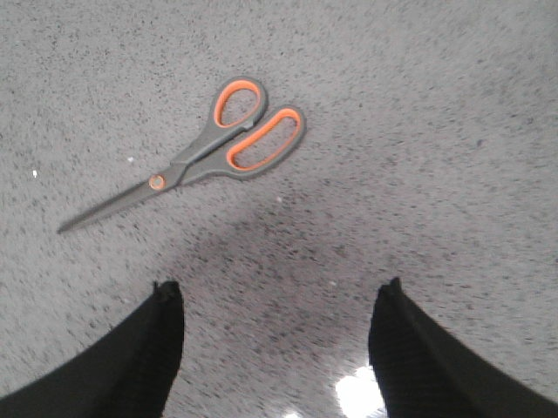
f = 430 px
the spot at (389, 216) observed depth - 0.313 m
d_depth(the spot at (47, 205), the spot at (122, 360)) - 0.254 m
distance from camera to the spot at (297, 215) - 0.317 m
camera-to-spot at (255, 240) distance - 0.314 m
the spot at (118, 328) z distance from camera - 0.085 m
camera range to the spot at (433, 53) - 0.346 m
